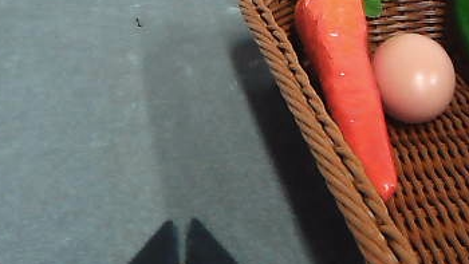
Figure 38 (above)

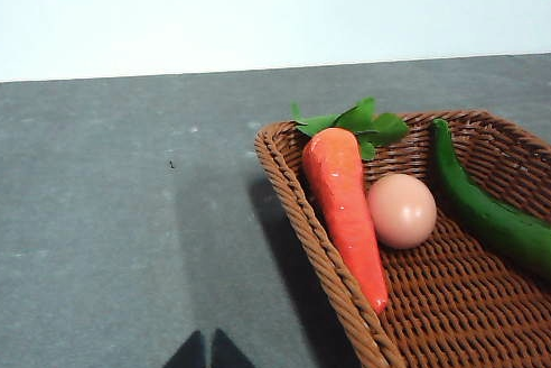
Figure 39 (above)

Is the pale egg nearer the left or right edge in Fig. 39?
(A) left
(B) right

(B)

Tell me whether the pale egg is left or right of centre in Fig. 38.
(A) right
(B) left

(A)

